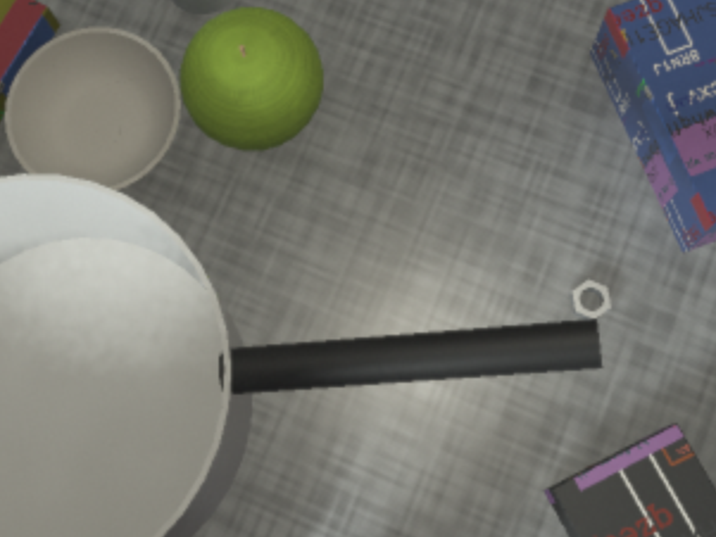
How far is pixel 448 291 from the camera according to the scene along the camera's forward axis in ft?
2.22

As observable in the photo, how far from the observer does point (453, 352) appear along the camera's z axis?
0.53m

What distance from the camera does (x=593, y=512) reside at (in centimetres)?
61.5

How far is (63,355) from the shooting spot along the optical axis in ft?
2.20

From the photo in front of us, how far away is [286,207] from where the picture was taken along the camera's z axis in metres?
0.69

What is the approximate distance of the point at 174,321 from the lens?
0.67m
